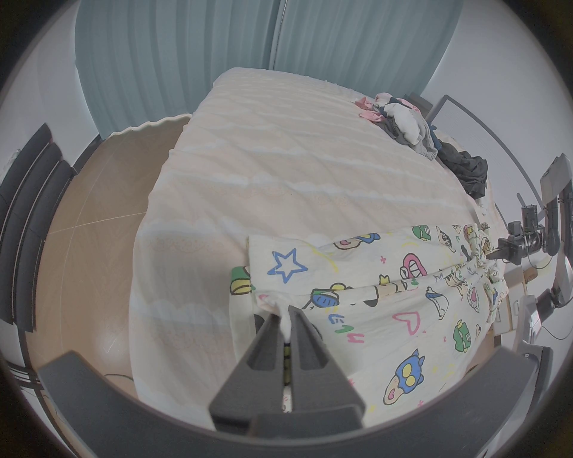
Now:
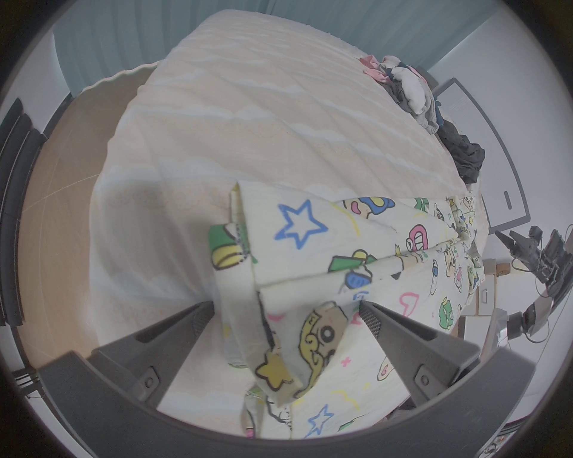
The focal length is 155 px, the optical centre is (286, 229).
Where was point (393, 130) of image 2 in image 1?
[390, 169]
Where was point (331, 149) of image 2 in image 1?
[329, 200]
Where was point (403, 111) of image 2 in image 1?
[400, 146]
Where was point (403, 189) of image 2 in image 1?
[401, 224]
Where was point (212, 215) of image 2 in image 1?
[234, 260]
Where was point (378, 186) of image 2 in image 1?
[373, 227]
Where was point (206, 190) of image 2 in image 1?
[229, 242]
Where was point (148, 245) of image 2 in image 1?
[184, 280]
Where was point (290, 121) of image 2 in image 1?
[293, 181]
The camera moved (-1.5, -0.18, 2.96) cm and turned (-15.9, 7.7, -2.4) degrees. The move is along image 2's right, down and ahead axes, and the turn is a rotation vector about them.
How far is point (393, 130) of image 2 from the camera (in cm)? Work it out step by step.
In image 1: (390, 169)
Lens distortion: too large to triangulate
Estimated depth ≈ 22.1 cm
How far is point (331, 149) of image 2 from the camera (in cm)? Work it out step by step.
In image 1: (329, 200)
Lens distortion: too large to triangulate
Estimated depth ≈ 14.3 cm
